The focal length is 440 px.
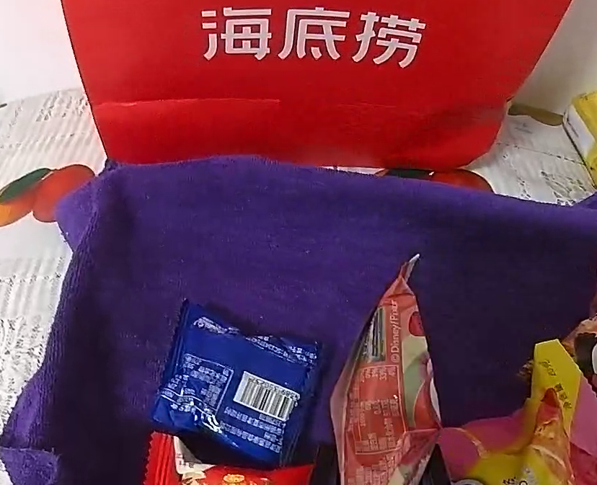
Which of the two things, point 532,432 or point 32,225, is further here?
point 32,225

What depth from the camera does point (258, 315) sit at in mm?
187

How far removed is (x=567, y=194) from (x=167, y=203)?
0.251 m

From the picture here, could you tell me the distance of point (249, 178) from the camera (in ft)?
0.655

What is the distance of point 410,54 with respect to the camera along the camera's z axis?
18.8 cm

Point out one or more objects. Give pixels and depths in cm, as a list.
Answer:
- purple towel (253, 234): 20.1 cm
- long pink fruit-print snack sachet (378, 463): 9.0 cm
- blue foil packet (233, 390): 15.3 cm

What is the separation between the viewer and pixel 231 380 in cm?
15.6

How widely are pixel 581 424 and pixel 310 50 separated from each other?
19.2cm

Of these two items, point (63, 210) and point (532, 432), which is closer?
point (532, 432)

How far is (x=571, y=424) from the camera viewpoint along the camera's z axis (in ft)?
0.422

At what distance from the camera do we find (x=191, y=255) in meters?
0.196

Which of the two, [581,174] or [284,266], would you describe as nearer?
[284,266]

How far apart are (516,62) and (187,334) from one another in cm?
19.5

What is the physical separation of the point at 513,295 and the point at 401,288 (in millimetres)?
114

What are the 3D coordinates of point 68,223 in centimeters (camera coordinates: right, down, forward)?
(-11.6, -1.5, 20.3)

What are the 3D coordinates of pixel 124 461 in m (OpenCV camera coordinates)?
(-0.070, 0.078, 0.145)

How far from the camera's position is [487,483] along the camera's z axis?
0.102 meters

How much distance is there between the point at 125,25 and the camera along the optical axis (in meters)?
0.172
